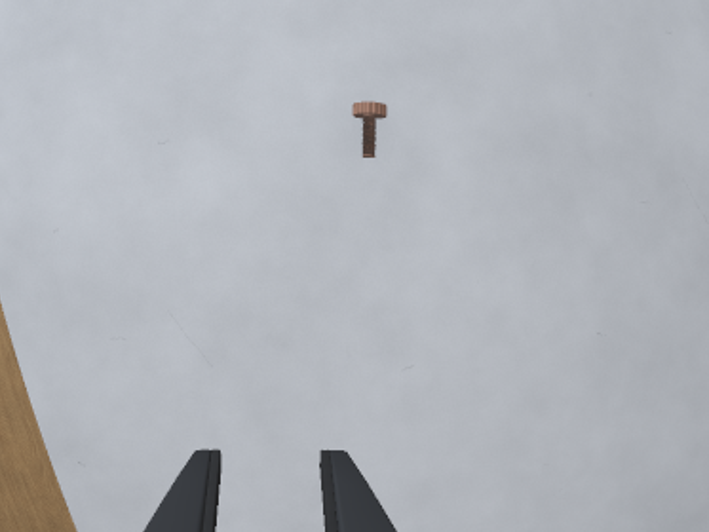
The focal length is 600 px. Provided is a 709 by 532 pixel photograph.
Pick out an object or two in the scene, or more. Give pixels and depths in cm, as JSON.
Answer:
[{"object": "bolt", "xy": [369, 124], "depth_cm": 24.6}]

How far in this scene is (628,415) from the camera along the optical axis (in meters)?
0.275

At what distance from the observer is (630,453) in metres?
0.277

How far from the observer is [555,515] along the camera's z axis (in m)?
0.276

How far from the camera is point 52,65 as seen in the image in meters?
0.240

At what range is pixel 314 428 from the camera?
0.262 metres

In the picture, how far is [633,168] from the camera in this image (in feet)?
0.876

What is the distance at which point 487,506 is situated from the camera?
0.272 metres

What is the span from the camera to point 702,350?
27.7cm
